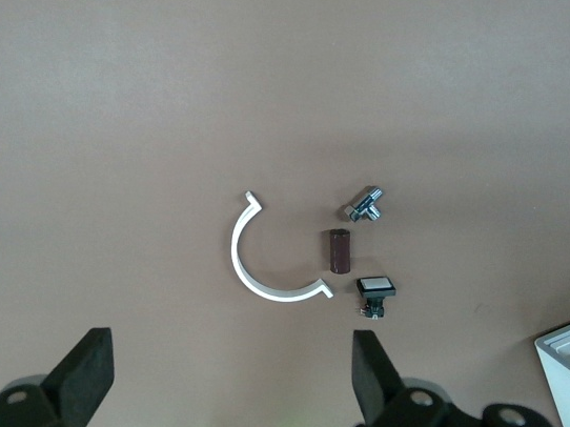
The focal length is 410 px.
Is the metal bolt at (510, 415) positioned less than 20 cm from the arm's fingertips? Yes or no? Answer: Yes.
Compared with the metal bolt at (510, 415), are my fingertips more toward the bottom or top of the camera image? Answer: Top.
